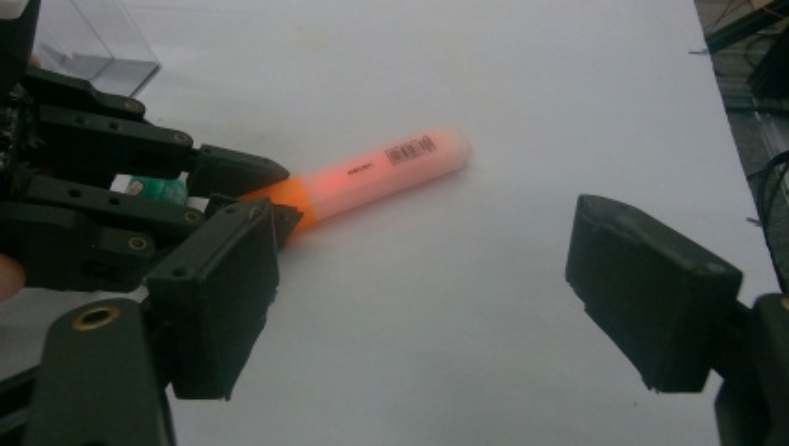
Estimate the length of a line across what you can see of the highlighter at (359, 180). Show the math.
Physical span ≈ 8.7 cm
Edge pixels: (294, 206), (466, 139)
Apparent span = √((466 − 294)² + (206 − 139)²) = 185 px
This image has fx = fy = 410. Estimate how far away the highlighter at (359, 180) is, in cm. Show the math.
Distance from the camera = focal length × physical span / apparent span = 410 × 8.7 / 185 = 19.3 cm
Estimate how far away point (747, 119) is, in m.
1.05
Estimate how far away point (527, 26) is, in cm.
26.9
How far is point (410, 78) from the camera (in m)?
0.25
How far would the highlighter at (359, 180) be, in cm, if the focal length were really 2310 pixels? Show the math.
Distance from the camera = focal length × physical span / apparent span = 2310 × 8.7 / 185 = 108.6 cm
